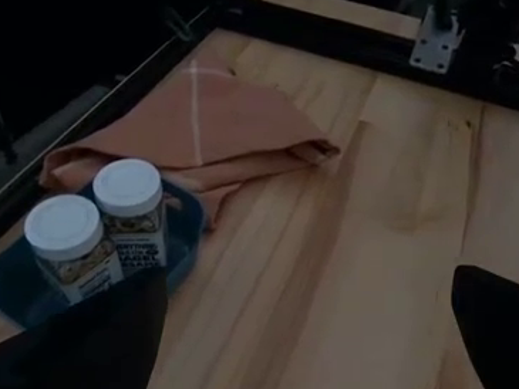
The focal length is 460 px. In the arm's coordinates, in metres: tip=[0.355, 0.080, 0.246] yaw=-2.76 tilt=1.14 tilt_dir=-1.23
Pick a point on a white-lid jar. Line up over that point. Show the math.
White-lid jar: at (74, 249)
Spot straight below the gripper: below the picture
Gap right in the picture ≈ -0.120 m
Gap up in the picture ≈ 0.118 m
Picture right, in the arm's axes = (cos(yaw), sin(yaw)) = (cos(-2.76), sin(-2.76)) = (-0.928, -0.372)
Picture up, in the arm's axes = (-sin(yaw), cos(yaw)) = (0.372, -0.928)
Move = gap right × picture right + gap up × picture up = -0.120 × (-0.928, -0.372) + 0.118 × (0.372, -0.928) = (0.155, -0.065) m
Goal = tip + move = (0.355, 0.080) + (0.155, -0.065) = (0.510, 0.015) m
Length of the move = √(0.155² + (-0.065)²) = 0.168 m
Lined up before the move (within 0.02 m)? 0.168 ≥ 0.02, so no
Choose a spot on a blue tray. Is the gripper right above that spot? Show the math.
Blue tray: at (20, 296)
Spot straight below the gripper: below the picture
Gap right in the picture ≈ -0.183 m
Gap up in the picture ≈ 0.135 m
Picture right, in the arm's axes = (cos(yaw), sin(yaw)) = (cos(-2.76), sin(-2.76)) = (-0.928, -0.372)
Picture up, in the arm's axes = (-sin(yaw), cos(yaw)) = (0.372, -0.928)
Move = gap right × picture right + gap up × picture up = -0.183 × (-0.928, -0.372) + 0.135 × (0.372, -0.928) = (0.220, -0.057) m
Goal = tip + move = (0.355, 0.080) + (0.220, -0.057) = (0.575, 0.023) m
Length of the move = √(0.220² + (-0.057)²) = 0.227 m
Lined up (within 0.02 m)? 0.227 ≥ 0.02, so no
